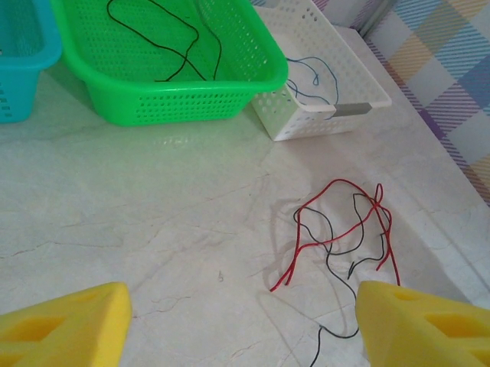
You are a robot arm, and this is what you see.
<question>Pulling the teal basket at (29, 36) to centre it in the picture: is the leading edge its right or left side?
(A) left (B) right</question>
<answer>(B)</answer>
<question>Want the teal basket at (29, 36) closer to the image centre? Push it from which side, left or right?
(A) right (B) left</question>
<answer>(B)</answer>
